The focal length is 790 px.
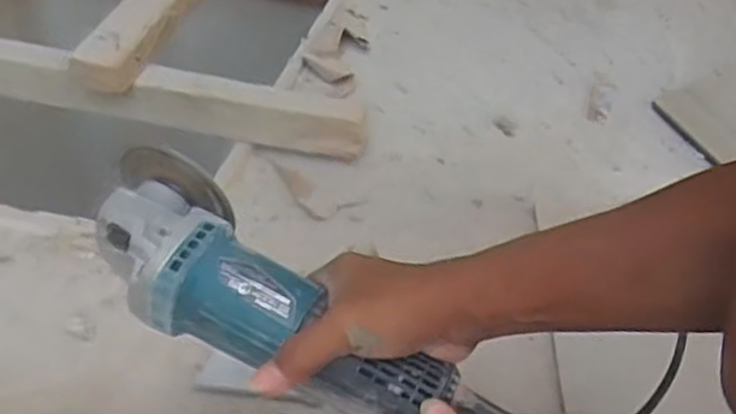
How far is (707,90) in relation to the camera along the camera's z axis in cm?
101.1

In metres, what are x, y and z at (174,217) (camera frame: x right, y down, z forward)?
(-0.116, 0.005, 0.495)

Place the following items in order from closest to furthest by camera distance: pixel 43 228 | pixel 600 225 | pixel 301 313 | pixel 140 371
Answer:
1. pixel 600 225
2. pixel 301 313
3. pixel 140 371
4. pixel 43 228

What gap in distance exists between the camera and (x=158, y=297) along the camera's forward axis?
476 millimetres

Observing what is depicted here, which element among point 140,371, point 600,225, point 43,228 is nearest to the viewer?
point 600,225

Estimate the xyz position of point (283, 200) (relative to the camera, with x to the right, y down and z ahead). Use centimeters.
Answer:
(-9.1, -0.8, 87.9)

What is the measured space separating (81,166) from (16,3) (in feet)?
1.597

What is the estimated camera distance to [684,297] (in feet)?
1.332

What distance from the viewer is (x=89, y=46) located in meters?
0.899

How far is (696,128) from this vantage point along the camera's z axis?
3.116 feet

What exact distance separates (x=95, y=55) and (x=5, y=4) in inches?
33.41

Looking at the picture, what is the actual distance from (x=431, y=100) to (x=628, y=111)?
25.4 cm

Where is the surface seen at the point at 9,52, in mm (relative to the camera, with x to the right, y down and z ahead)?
(-418, -183, 961)

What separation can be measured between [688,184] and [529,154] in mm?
512

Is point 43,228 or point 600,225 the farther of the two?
point 43,228

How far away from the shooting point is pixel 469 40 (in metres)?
1.085

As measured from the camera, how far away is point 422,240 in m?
0.855

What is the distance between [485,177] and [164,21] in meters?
0.420

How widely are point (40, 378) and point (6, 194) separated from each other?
0.689 meters

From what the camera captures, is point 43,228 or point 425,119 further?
point 425,119

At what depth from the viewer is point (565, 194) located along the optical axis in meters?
0.895

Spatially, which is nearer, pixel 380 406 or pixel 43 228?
pixel 380 406

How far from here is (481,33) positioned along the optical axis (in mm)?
1097
